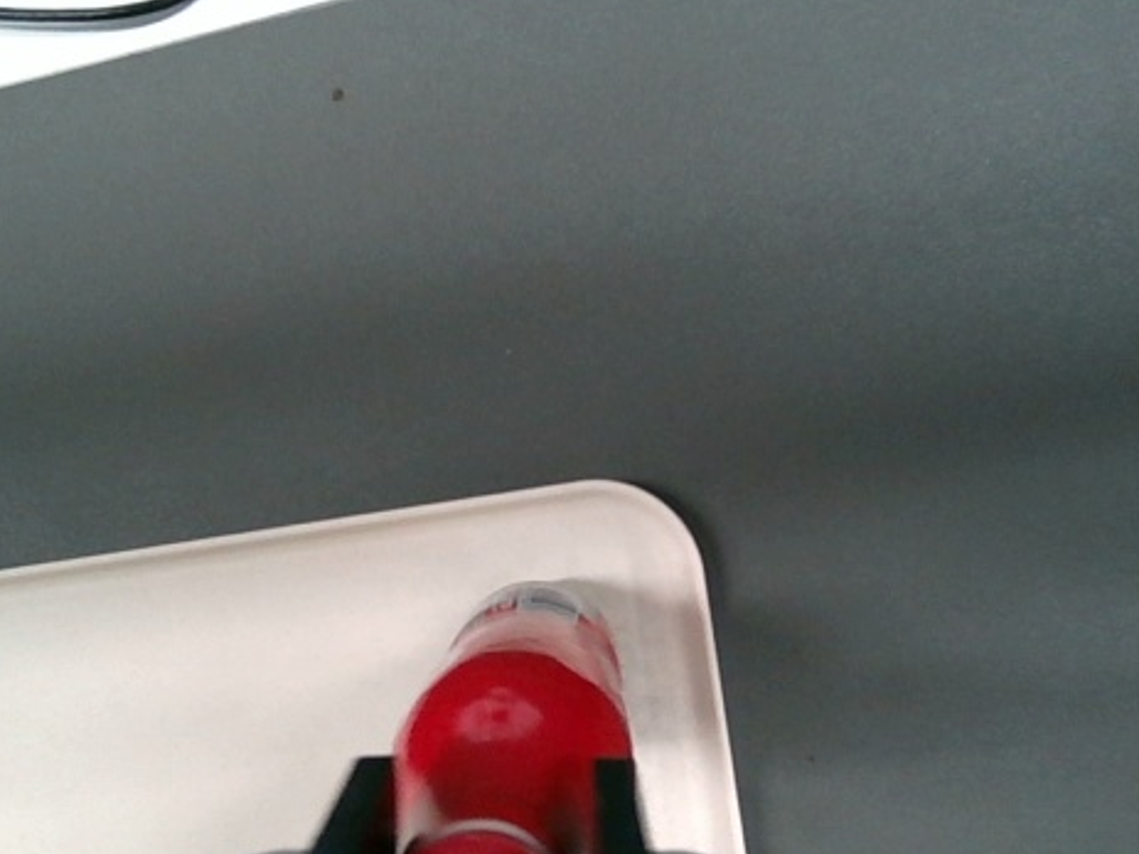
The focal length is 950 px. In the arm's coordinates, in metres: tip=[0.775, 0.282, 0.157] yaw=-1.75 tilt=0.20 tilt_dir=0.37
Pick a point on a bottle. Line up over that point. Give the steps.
Bottle: at (512, 744)
Spot straight below the gripper: (478, 812)
Offset right in the image ≈ 0.006 m
Offset up in the image ≈ 0.012 m
Image right, in the arm's axes = (cos(yaw), sin(yaw)) = (cos(-1.75), sin(-1.75)) = (-0.178, -0.984)
Image up, in the arm's axes = (-sin(yaw), cos(yaw)) = (0.984, -0.178)
Move = offset right × image right + offset up × image up = 0.006 × (-0.178, -0.984) + 0.012 × (0.984, -0.178) = (0.011, -0.008) m
Target = tip + move = (0.775, 0.282) + (0.011, -0.008) = (0.786, 0.274) m
Distance to move = √(0.011² + (-0.008)²) = 0.014 m
Lined up to begin with (within 0.02 m)? 0.014 < 0.02, so yes
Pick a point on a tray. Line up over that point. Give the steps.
Tray: at (60, 710)
Spot straight below the gripper: (478, 812)
Offset right in the image ≈ -0.179 m
Offset up in the image ≈ -0.015 m (as if seen from straight overhead; perspective puts the point's pixel above the landing spot)
Image right, in the arm's axes = (cos(yaw), sin(yaw)) = (cos(-1.75), sin(-1.75)) = (-0.178, -0.984)
Image up, in the arm's axes = (-sin(yaw), cos(yaw)) = (0.984, -0.178)
Move = offset right × image right + offset up × image up = -0.179 × (-0.178, -0.984) + (-0.015) × (0.984, -0.178) = (0.017, 0.179) m
Target = tip + move = (0.775, 0.282) + (0.017, 0.179) = (0.792, 0.461) m
Distance to move = √(0.017² + 0.179²) = 0.180 m
Lined up to begin with (within 0.02 m)? 0.180 ≥ 0.02, so no
